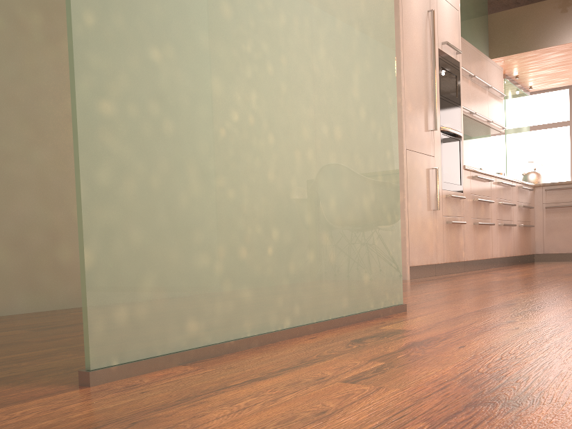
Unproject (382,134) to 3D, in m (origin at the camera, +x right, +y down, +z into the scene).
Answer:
(0.32, -0.27, 2.08)

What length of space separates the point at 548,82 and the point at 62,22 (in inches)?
322

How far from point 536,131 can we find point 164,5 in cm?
1189

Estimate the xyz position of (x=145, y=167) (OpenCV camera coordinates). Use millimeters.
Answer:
(-277, -91, 1233)

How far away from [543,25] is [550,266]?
11.7 feet

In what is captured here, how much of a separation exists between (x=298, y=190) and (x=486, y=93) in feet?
18.8

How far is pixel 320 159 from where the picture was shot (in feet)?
5.77

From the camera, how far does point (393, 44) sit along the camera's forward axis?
2191mm

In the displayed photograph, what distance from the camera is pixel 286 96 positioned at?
1.64 m

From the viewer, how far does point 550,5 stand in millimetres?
7735

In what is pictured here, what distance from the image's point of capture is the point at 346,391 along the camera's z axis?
96 centimetres

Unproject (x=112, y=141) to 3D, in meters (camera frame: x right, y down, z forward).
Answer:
(-0.32, -0.14, 1.17)

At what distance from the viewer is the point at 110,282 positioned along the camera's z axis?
1.14m

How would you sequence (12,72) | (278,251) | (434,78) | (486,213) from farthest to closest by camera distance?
(486,213) > (434,78) > (12,72) > (278,251)

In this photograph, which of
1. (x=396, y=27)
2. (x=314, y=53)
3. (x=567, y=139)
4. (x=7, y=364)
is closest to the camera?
(x=7, y=364)

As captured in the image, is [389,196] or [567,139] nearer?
[389,196]

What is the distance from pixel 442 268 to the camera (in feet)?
15.6

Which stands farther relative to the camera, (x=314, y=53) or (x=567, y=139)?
(x=567, y=139)

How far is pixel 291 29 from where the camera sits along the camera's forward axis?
5.52ft

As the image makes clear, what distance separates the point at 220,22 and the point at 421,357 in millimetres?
869

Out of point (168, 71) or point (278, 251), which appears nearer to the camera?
point (168, 71)

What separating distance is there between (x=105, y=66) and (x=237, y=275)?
0.53m

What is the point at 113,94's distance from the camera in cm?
119
